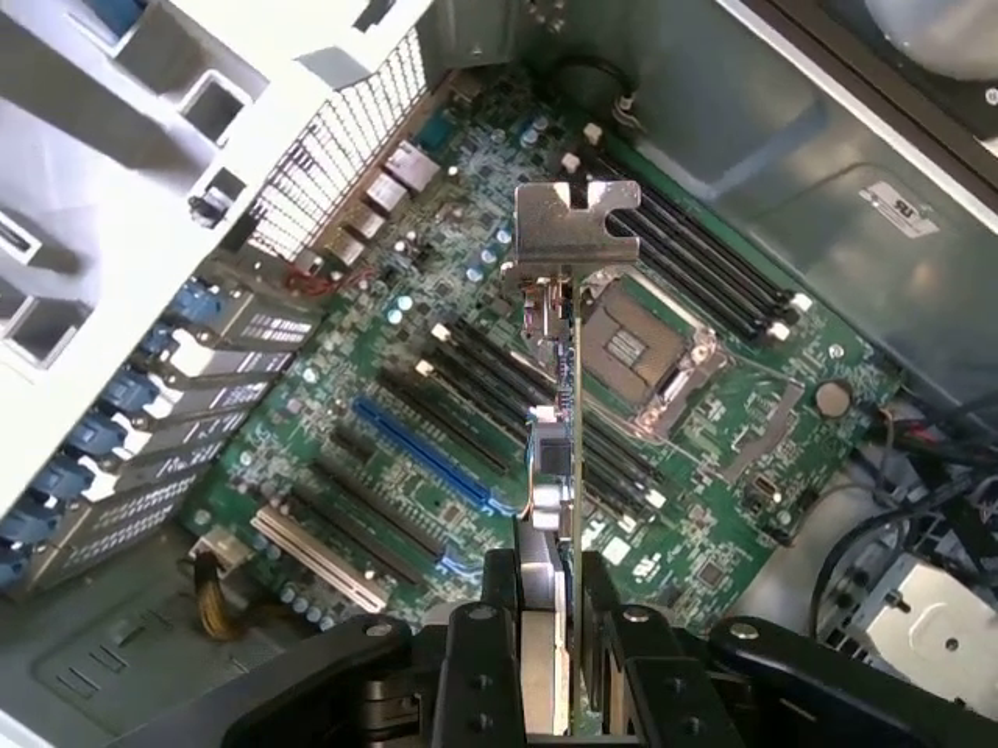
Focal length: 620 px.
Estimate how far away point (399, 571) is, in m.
0.340
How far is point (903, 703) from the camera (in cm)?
8.1
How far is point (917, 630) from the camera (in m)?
0.269
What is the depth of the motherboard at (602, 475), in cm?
35.4
